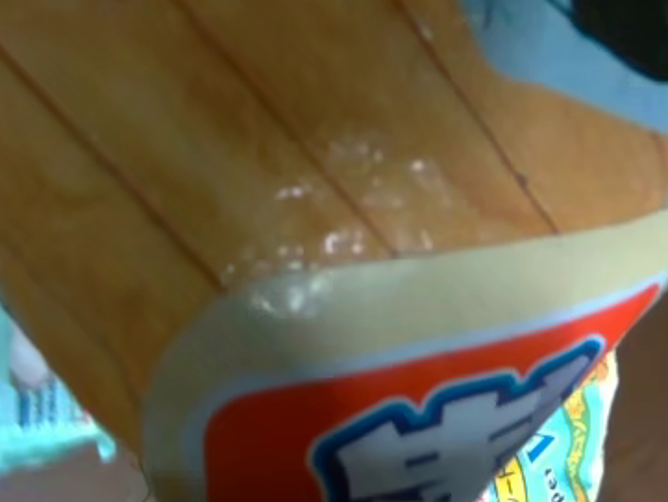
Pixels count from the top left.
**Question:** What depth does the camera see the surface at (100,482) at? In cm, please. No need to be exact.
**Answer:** approx. 34 centimeters

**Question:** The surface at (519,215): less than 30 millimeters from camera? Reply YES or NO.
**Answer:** NO

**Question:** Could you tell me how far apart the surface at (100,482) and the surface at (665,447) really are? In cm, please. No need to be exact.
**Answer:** approx. 46 centimeters

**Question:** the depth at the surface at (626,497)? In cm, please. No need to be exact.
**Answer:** approx. 51 centimeters

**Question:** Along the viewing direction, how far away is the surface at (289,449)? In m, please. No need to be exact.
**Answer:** approx. 0.06 meters

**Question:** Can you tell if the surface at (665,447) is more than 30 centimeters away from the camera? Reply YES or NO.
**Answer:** YES

